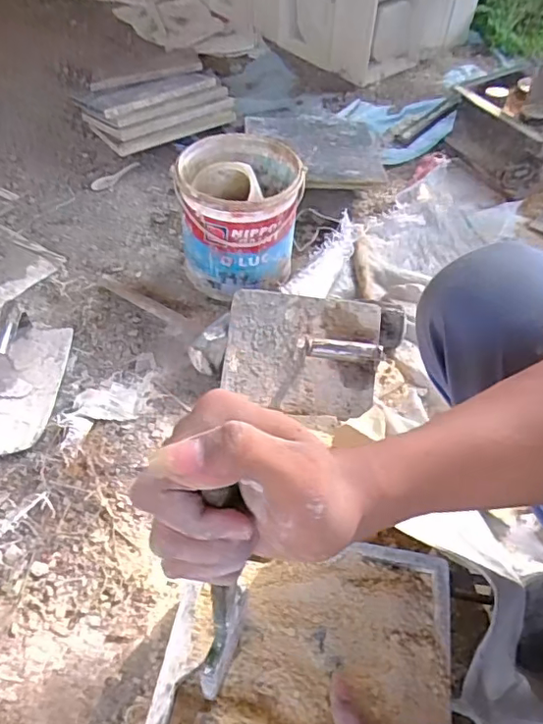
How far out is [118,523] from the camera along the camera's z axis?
65.8 centimetres

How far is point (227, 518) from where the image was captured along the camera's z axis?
8.86 inches

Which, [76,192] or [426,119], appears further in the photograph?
[426,119]

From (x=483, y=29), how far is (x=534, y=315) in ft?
5.018

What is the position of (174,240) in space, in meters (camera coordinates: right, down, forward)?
(-0.170, -0.213, 0.977)

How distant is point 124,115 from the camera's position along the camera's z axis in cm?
107.7

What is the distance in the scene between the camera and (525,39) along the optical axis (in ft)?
5.486

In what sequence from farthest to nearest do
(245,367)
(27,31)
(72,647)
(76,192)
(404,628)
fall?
1. (27,31)
2. (76,192)
3. (245,367)
4. (72,647)
5. (404,628)

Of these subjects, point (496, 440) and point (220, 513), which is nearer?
point (220, 513)

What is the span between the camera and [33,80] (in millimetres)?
1299

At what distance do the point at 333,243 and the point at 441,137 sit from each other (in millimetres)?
529

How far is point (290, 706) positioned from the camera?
425 millimetres

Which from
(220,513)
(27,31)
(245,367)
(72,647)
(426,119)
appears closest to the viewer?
(220,513)

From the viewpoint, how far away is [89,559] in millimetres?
629

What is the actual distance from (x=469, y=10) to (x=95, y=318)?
4.664 feet

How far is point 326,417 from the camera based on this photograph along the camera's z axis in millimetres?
738

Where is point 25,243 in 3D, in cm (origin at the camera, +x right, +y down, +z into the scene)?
(-43.2, -20.7, 97.4)

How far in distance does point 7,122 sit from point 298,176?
2.541ft

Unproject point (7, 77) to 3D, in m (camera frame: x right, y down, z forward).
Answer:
(-0.632, -0.682, 1.331)

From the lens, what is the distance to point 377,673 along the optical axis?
44.5cm

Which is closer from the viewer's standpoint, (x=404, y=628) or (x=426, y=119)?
(x=404, y=628)

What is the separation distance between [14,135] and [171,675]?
1.123 m

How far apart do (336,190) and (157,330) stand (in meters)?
0.422
